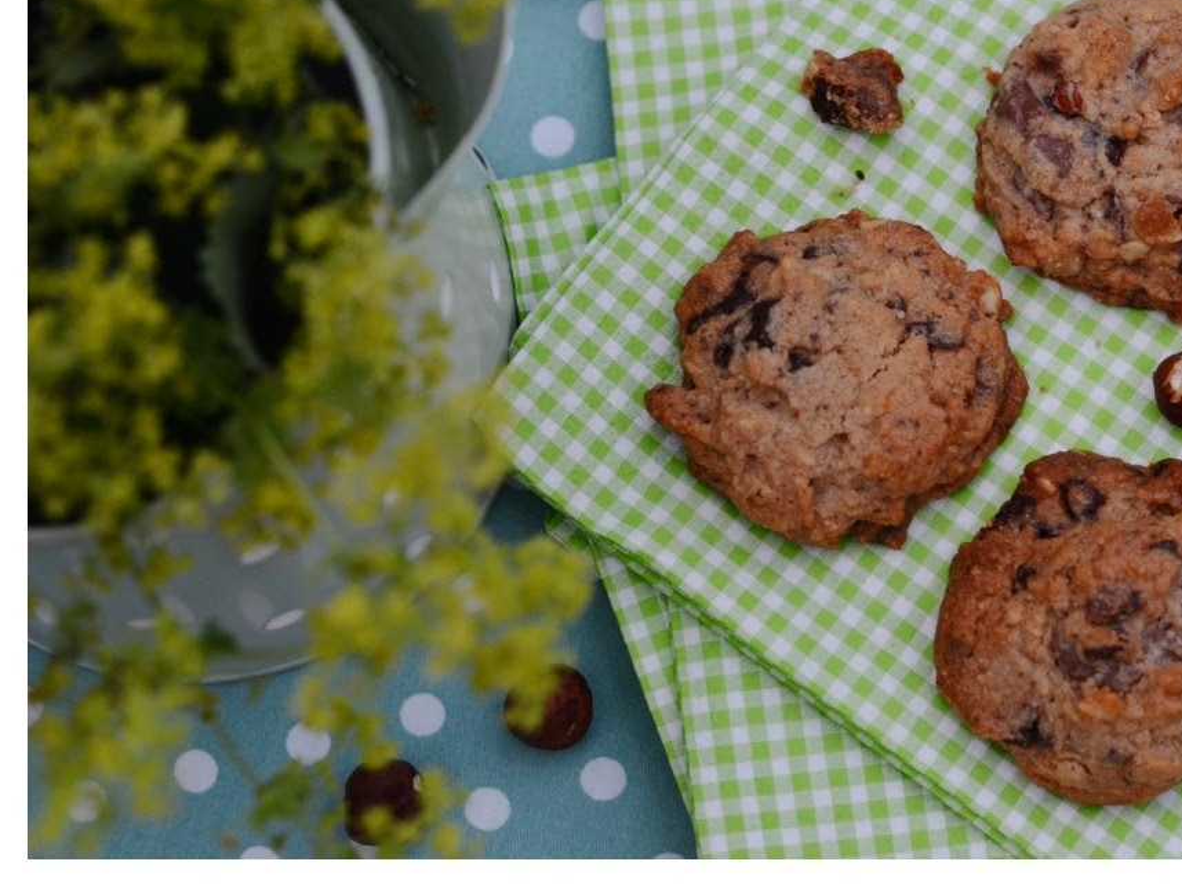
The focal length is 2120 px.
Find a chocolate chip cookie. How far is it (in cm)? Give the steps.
Position in the image: (842, 378)
Opposite edges: (646, 403), (1011, 352)
Apparent span = √((1011 − 646)² + (403 − 352)²) = 369 px
Physical span ≈ 6.9 cm
Depth = focal length × physical span ÷ apparent span = 2120 × 6.9 ÷ 369 = 39.6 cm
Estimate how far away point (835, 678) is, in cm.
40.1
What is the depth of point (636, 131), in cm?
43.5
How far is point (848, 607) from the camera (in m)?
0.407
